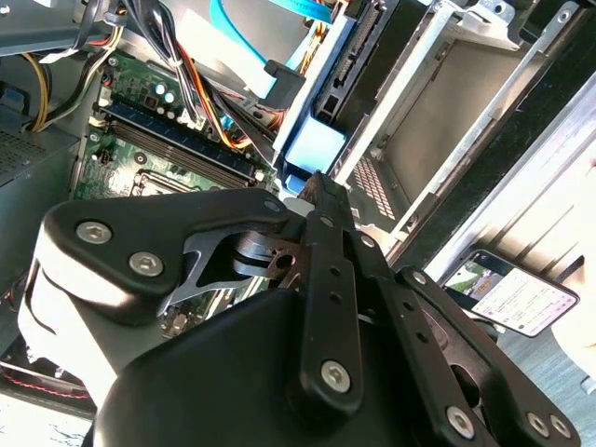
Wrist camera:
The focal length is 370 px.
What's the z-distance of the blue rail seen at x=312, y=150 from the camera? 191mm
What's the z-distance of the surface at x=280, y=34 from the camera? 306mm
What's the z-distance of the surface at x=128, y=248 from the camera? 74mm
